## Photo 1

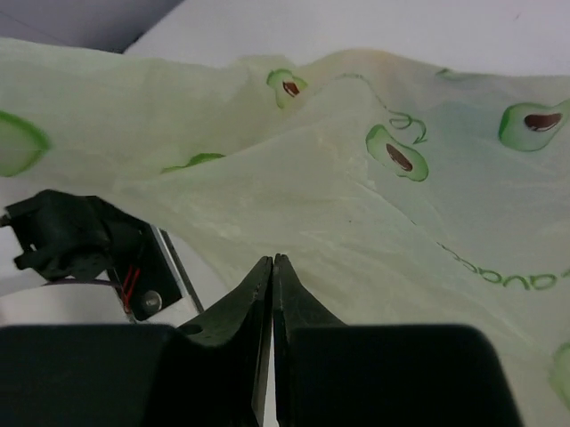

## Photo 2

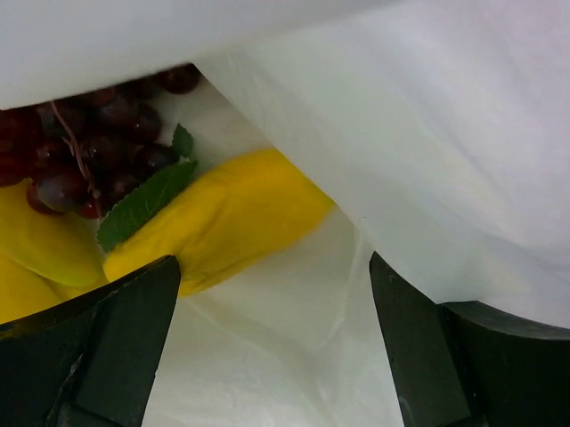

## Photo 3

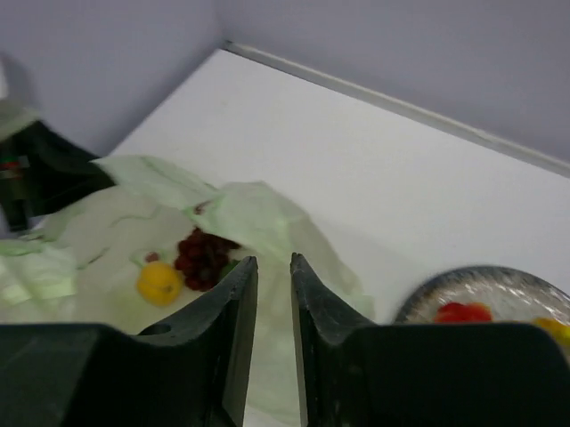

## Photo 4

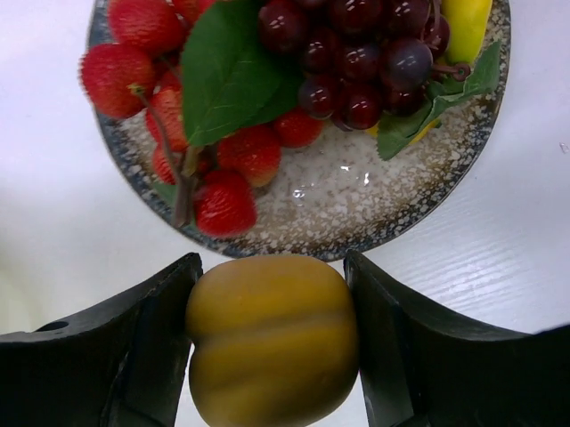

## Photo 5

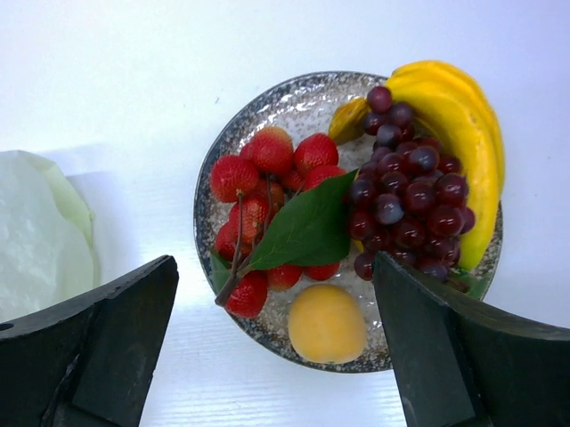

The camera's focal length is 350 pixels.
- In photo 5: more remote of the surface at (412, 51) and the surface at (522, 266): the surface at (412, 51)
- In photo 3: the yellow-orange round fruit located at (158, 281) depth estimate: 462 mm
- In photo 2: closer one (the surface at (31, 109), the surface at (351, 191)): the surface at (351, 191)
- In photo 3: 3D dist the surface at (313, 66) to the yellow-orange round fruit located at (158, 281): 526 mm
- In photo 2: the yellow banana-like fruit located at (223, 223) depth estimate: 150 mm
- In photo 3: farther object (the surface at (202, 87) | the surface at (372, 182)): the surface at (202, 87)
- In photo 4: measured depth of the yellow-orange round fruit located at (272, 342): 100 mm
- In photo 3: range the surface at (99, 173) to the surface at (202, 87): 473 mm
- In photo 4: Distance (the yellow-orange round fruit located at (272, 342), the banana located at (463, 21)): 168 mm
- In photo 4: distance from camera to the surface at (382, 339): 96 mm
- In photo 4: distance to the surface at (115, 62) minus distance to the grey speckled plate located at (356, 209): -55 mm
